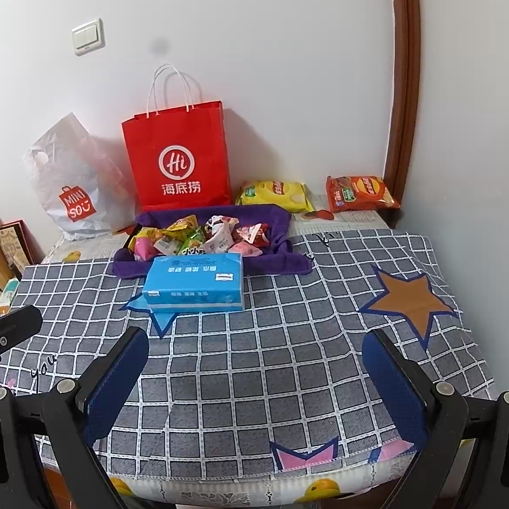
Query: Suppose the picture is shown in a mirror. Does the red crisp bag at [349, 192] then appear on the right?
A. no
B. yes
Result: A
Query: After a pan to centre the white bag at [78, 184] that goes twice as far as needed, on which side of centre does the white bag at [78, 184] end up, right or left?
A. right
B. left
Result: A
